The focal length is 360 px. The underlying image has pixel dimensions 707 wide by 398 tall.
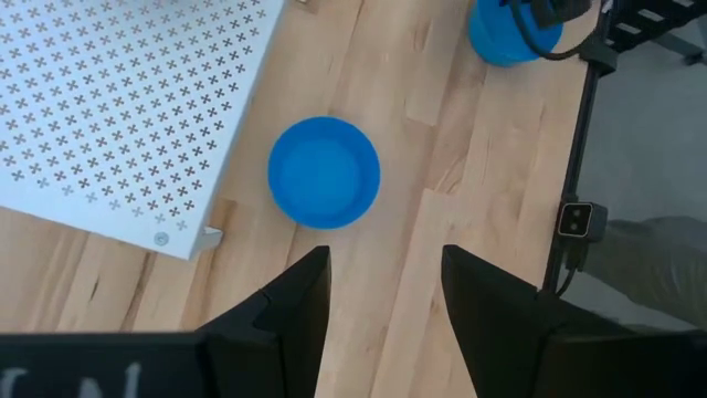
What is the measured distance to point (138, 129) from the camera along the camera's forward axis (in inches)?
10.39

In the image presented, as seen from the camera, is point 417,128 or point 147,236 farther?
point 417,128

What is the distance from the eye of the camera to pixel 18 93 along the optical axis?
0.250m

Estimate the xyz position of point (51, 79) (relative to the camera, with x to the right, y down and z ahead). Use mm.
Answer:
(-219, -89, 254)

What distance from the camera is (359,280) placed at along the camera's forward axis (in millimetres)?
429

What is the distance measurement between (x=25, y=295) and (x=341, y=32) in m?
0.447

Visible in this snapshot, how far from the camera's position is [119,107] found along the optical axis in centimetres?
26.2

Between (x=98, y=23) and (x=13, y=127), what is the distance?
0.095 metres

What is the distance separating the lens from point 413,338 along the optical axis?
43.9cm

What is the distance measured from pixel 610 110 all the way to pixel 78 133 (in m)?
1.791

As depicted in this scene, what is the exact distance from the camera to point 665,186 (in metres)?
1.516

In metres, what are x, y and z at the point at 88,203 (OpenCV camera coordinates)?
(-0.192, 0.001, 0.254)

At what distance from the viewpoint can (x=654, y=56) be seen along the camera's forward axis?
153.9 centimetres

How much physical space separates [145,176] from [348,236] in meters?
0.230

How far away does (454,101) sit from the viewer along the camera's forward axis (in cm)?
46.6

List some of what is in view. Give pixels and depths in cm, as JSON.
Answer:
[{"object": "bowl", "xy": [323, 170], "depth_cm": 42.3}]

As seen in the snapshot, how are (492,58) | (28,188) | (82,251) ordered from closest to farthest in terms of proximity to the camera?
(28,188) → (82,251) → (492,58)

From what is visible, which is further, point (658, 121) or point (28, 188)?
point (658, 121)
